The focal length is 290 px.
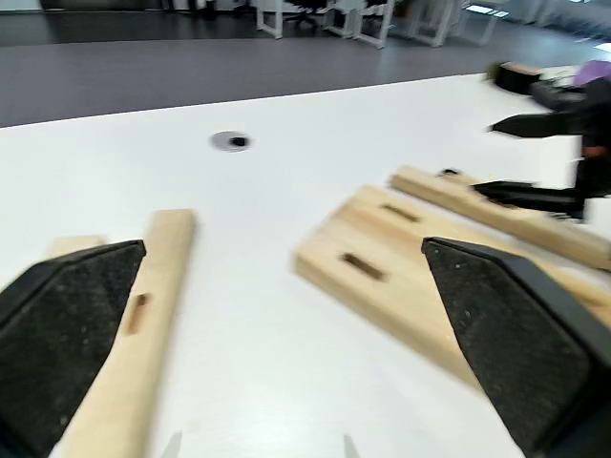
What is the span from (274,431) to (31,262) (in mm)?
243

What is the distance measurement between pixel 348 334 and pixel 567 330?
0.588 ft

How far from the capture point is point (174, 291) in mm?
222

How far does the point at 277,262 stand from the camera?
10.49 inches

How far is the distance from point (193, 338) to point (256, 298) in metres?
0.055

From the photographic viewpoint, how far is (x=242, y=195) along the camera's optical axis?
1.128ft

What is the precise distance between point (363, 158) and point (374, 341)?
12.06 inches

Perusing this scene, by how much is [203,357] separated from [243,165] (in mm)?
266

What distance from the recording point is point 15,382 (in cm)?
5.2

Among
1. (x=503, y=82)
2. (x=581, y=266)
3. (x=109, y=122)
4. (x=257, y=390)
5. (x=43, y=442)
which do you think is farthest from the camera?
(x=503, y=82)

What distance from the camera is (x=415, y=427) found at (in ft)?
0.576

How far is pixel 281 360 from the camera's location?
0.657 ft

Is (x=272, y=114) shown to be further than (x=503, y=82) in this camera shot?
No

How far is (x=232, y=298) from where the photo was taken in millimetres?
234

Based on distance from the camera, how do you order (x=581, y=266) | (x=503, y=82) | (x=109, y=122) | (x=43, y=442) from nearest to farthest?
(x=43, y=442), (x=581, y=266), (x=109, y=122), (x=503, y=82)

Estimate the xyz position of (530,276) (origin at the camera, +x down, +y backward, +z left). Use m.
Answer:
(0.008, -0.060, -0.047)

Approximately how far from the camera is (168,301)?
0.698 ft

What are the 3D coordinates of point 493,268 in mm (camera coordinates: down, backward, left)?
(6, -66, -43)

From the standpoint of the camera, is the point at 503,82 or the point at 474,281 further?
the point at 503,82

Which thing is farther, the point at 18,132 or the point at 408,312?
the point at 18,132

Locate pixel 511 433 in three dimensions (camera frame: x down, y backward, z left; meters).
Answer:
(0.041, -0.061, -0.044)

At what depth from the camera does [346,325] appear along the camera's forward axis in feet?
0.735

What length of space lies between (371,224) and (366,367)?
13.5 cm
